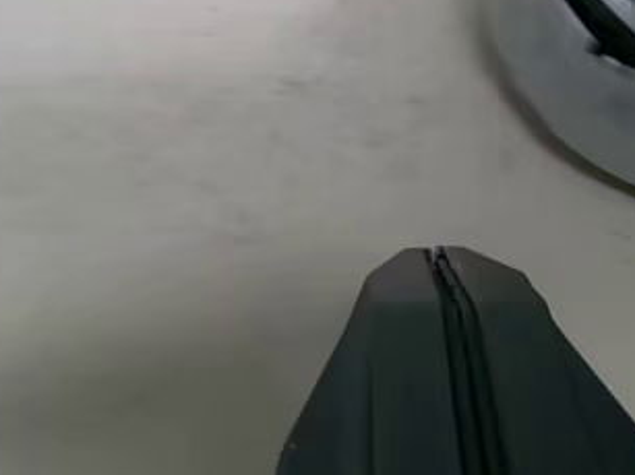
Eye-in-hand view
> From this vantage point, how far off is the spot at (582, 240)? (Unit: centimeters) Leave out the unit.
14.8
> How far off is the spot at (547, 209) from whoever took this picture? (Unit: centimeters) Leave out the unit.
15.2
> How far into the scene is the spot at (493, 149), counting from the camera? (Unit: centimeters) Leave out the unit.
16.2
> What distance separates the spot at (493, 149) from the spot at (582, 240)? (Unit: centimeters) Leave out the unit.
2.7
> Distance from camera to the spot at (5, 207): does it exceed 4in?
Yes.
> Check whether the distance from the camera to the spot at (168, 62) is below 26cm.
Yes.
